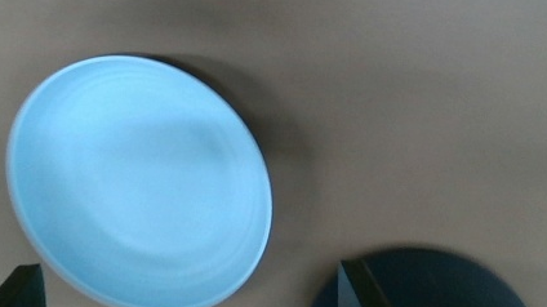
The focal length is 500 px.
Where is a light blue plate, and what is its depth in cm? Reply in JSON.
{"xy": [137, 174], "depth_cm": 37.9}
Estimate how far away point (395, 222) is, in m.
0.34
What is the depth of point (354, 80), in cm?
32.8
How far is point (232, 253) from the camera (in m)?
0.36
